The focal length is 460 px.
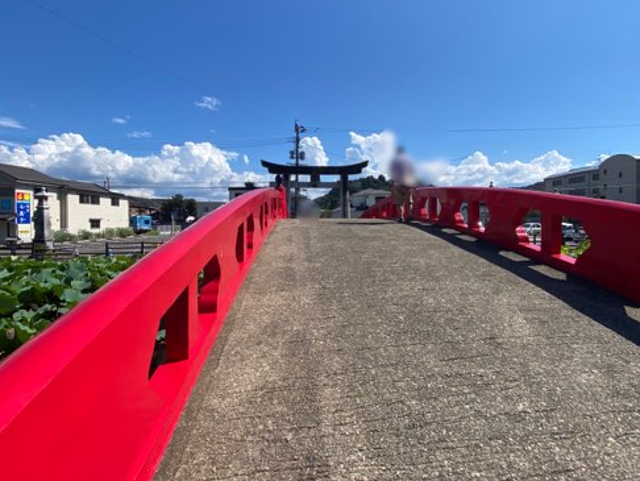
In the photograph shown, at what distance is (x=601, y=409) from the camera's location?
2382 mm

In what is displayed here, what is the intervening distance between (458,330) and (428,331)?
0.22 metres

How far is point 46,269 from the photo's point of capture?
6.38 m

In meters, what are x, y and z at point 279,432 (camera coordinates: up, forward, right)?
(-0.92, 2.26, -0.19)

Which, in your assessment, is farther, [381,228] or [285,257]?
[381,228]

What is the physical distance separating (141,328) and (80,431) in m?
0.47

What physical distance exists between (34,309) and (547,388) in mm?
4455

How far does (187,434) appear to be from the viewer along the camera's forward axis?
89.3 inches

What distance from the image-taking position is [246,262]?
495 centimetres

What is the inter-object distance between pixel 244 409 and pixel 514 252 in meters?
4.44

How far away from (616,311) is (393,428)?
2450 millimetres

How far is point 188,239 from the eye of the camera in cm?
277

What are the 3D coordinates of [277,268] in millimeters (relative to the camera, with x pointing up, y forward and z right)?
(-303, 5140, -465)

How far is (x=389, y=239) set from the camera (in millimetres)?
6875

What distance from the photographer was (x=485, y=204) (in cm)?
662

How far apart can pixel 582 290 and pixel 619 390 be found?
1.81 m

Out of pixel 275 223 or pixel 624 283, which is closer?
pixel 624 283

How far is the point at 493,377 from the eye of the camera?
105 inches

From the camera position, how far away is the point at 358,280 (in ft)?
15.0

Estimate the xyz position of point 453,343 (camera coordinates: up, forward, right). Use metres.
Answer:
(-0.68, 3.09, 0.89)

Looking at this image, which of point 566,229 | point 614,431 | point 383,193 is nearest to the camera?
point 614,431

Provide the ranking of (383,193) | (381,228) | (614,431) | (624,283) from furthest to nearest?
1. (383,193)
2. (381,228)
3. (624,283)
4. (614,431)

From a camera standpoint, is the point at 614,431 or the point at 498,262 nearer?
the point at 614,431
